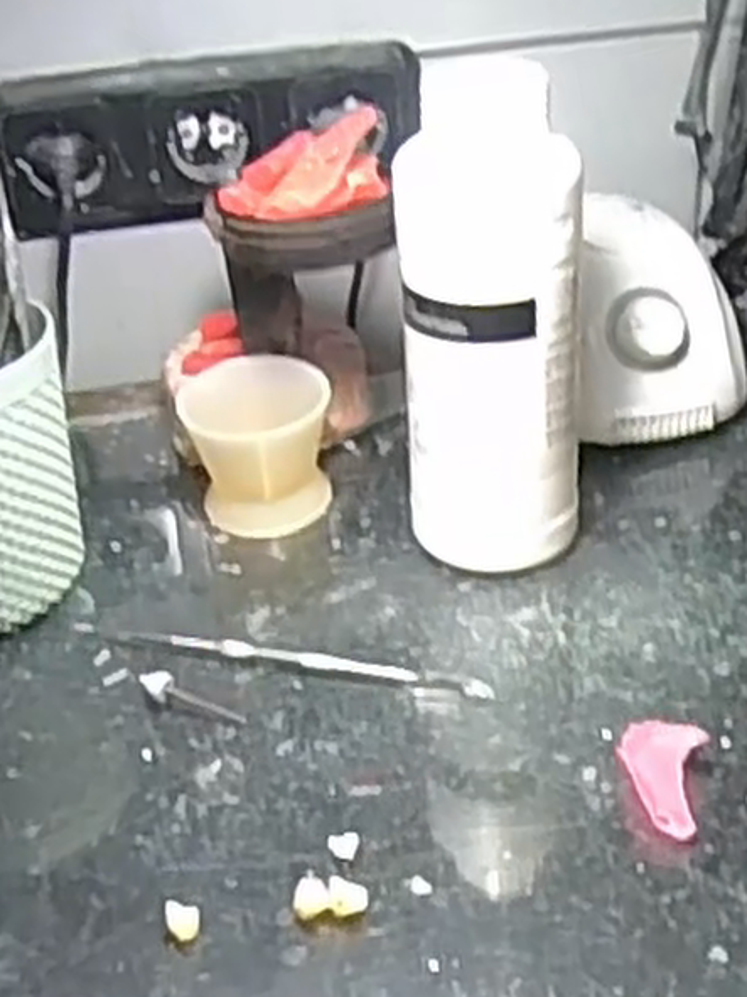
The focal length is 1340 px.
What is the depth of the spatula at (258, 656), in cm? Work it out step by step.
Edge pixels: (73, 627), (493, 690)
Actual size ≈ 15.5 cm
Apparent size = √((493 − 73)² + (690 − 627)²) = 425 px
Depth = focal length × actual size ÷ apparent size = 1340 × 15.5 ÷ 425 = 48.9 cm
